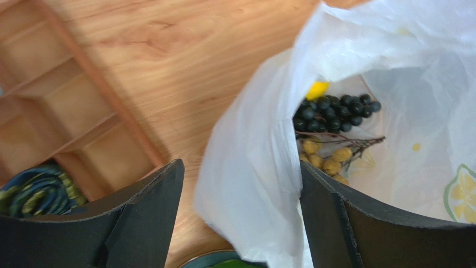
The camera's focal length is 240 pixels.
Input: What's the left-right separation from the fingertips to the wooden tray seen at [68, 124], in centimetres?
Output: Left: 23.2 cm
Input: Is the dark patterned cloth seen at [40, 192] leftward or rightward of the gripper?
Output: Left
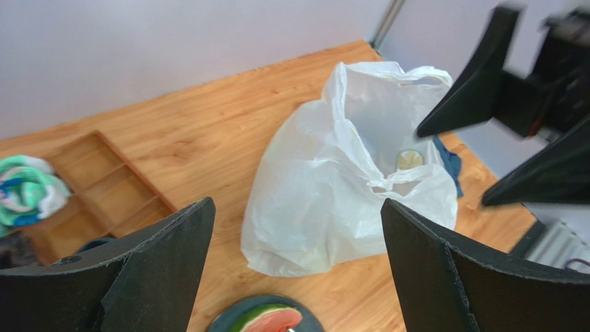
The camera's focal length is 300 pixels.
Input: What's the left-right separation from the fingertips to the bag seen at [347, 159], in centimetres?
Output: Right: 5.5 cm
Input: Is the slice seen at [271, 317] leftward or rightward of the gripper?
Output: Left
